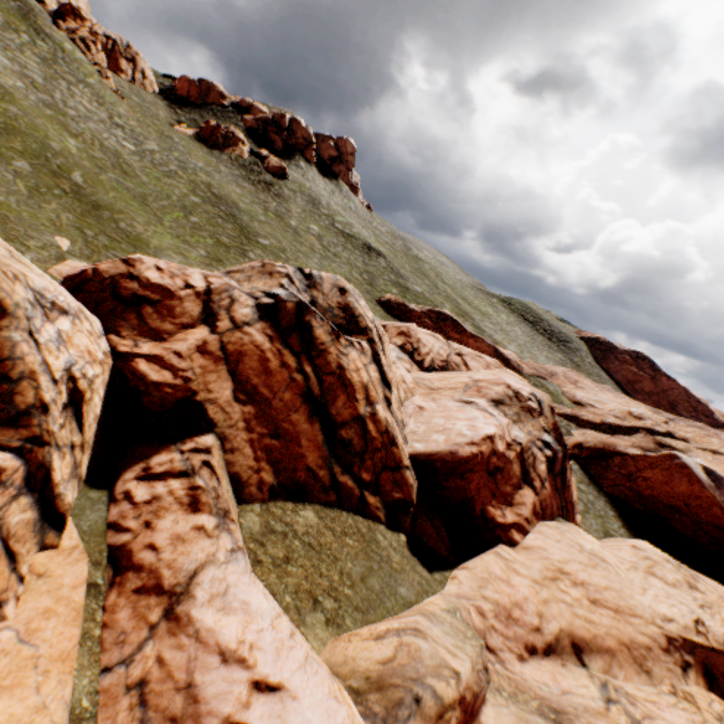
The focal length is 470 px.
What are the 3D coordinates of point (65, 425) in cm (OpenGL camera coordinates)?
(-802, -166, -1254)

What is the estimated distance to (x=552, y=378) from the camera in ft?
187

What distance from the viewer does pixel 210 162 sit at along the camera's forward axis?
172ft

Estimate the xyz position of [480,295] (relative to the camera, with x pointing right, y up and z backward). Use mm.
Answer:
(19641, 11227, -78080)

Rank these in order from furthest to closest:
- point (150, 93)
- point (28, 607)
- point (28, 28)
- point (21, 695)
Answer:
point (150, 93)
point (28, 28)
point (28, 607)
point (21, 695)

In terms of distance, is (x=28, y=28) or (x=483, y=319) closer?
(x=28, y=28)

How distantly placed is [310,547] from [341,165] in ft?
229

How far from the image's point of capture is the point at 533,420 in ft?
94.0

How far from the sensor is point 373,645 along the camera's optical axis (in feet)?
46.7

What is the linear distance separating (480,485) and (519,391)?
890 centimetres

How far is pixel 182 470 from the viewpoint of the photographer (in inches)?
606

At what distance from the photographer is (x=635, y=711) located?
1713 centimetres

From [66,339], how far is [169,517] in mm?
6004

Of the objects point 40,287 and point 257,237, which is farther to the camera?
point 257,237

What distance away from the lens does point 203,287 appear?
1946 centimetres

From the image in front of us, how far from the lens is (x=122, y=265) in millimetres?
18002

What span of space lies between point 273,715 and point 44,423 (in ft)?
28.6

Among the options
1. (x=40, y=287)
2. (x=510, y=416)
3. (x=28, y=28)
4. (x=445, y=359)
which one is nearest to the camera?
(x=40, y=287)

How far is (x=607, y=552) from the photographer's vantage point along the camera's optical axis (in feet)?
84.6

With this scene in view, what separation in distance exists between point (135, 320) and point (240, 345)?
4029 mm

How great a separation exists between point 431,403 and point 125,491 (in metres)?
18.0

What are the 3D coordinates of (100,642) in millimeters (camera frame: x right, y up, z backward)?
(-6357, -6765, -11538)

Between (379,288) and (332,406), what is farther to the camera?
(379,288)
